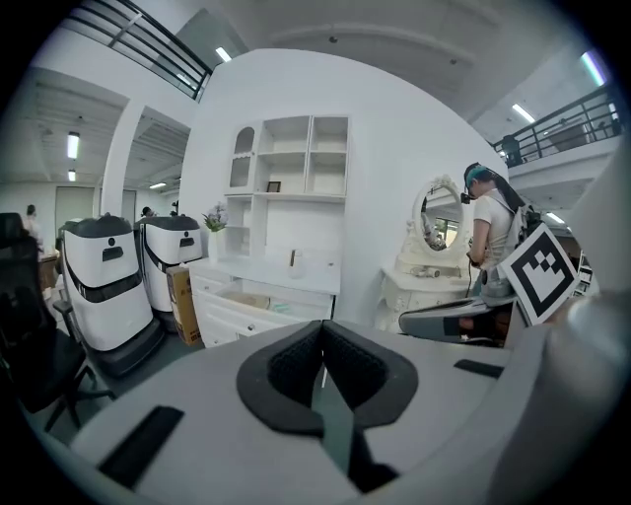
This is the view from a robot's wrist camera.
Between the point at (186, 181) and the point at (301, 135), the one closer to the camera is the point at (301, 135).
Between the point at (314, 161) and the point at (241, 245), the one closer to the camera is the point at (314, 161).
The point at (379, 210) lies at roughly 1.17 m from the camera.
The point at (312, 238) lies at roughly 1.27 m from the camera.
Seen from the camera, the point at (374, 292) lies at a depth of 1.26 m.
The vector from the point at (374, 292) to the point at (379, 210) has a length of 0.72 m.
